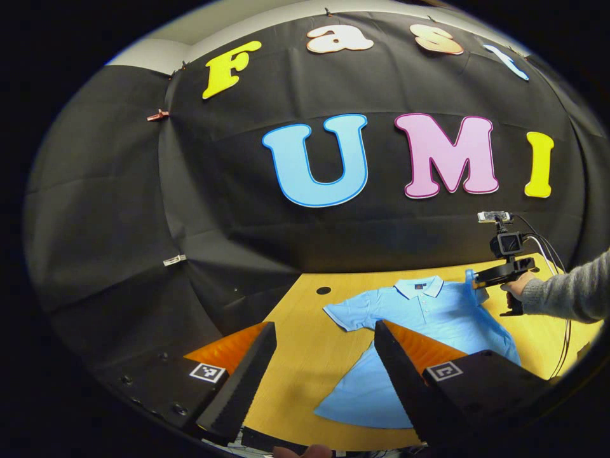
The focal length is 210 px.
Length of the straight line joining the wooden table seen at (293, 356) and the point at (427, 264)? A rough figure will do.
=> 56 centimeters or so.
is the point at (470, 131) more distant from the lens than the point at (427, 264)
=> no
How far back from the lens is the wooden table seen at (293, 356)? A rough figure will do.
=> Roughly 39 centimeters from the viewpoint.
Now find how far the point at (242, 219) is from the point at (462, 173). A rough figure will do.
=> They're about 78 centimeters apart.
what is distance of the point at (443, 139) to the camera
A rough figure will do.
=> Roughly 45 centimeters.
Which object lies further away from the lens, the point at (462, 173) or the point at (242, 219)?
=> The point at (242, 219) is further.
